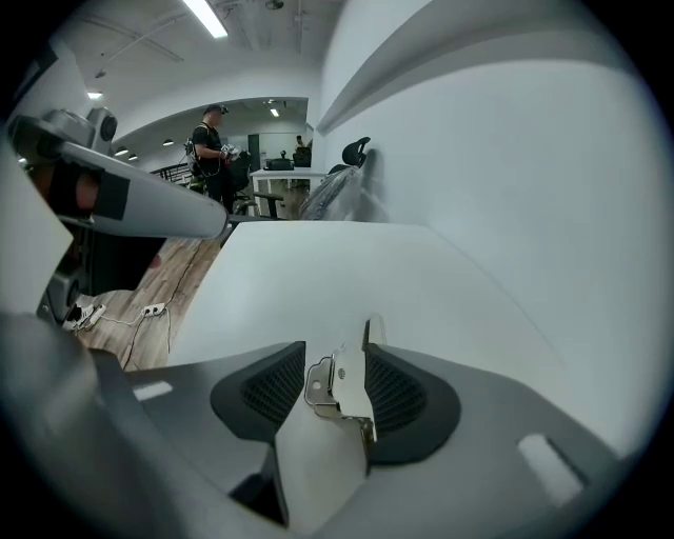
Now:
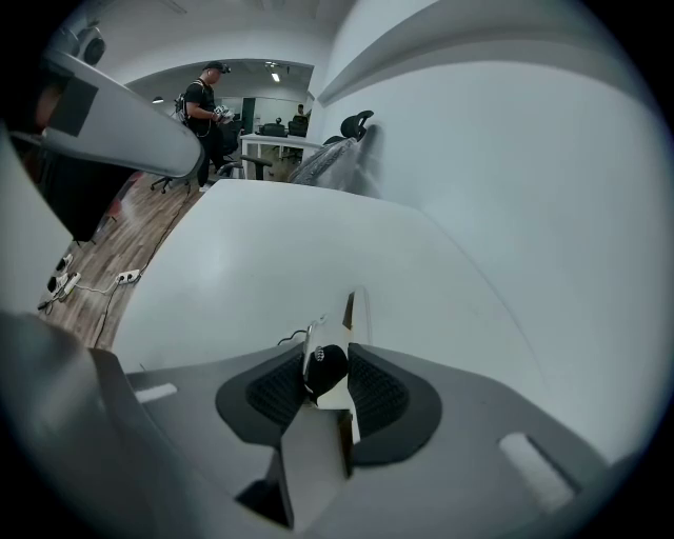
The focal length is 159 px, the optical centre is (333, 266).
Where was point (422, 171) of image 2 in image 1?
[424, 188]
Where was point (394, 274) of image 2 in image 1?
[406, 297]
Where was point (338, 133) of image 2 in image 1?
[340, 161]
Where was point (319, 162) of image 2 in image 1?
[327, 193]
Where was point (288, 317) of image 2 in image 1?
[312, 346]
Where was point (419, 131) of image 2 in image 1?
[415, 149]
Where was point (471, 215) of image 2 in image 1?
[476, 224]
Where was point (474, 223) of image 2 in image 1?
[481, 232]
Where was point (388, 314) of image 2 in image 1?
[402, 336]
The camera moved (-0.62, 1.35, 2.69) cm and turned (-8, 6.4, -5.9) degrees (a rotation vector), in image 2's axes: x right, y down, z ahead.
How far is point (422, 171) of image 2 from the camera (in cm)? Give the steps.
In image 1: (424, 188)
Lens distortion: too large to triangulate
Estimated depth ≈ 47.4 cm
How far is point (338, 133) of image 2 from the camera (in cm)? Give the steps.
In image 1: (340, 161)
Lens distortion: too large to triangulate
Estimated depth ≈ 141.0 cm
